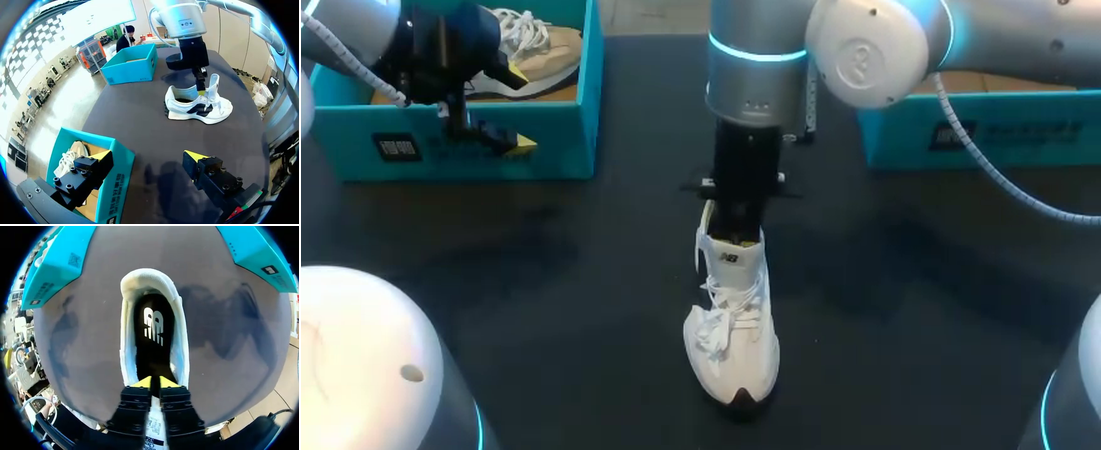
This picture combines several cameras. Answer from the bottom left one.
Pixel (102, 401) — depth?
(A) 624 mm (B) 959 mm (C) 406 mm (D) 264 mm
D
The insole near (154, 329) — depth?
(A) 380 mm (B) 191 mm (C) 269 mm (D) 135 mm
D
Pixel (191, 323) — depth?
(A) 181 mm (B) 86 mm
A
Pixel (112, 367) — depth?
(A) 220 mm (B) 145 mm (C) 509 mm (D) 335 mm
A
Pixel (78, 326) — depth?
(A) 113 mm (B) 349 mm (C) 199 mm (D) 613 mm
C
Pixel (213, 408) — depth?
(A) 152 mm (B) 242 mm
B
